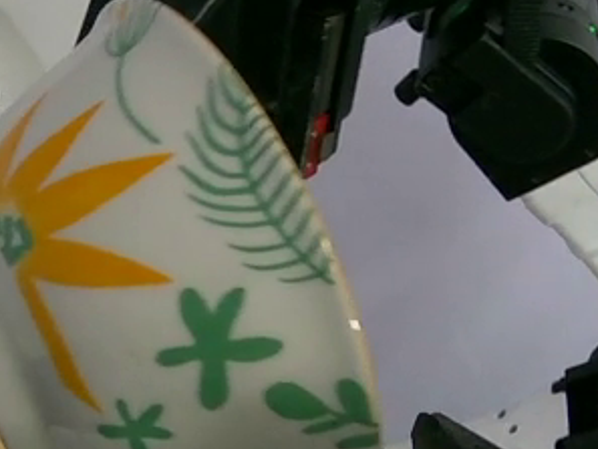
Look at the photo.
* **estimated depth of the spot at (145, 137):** 0.124 m
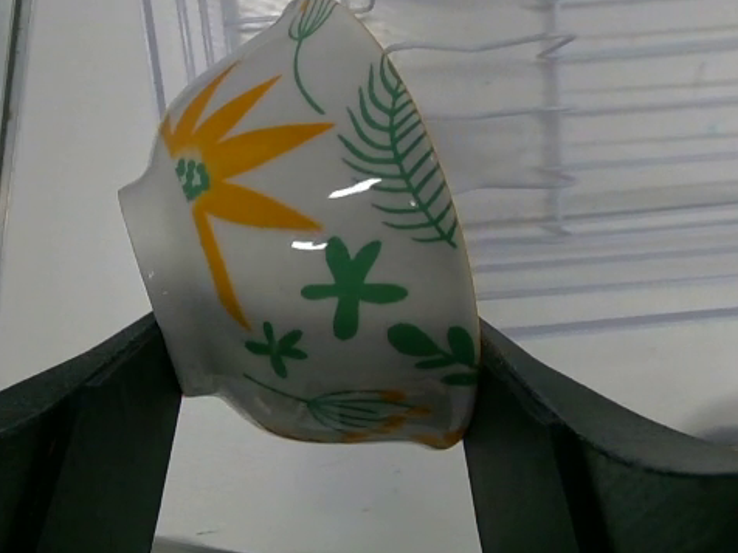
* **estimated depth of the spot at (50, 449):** 0.078 m
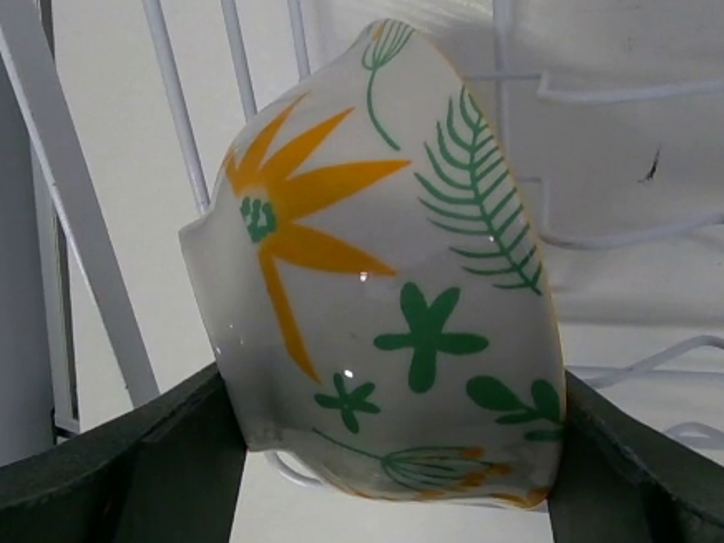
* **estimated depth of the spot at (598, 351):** 0.243 m
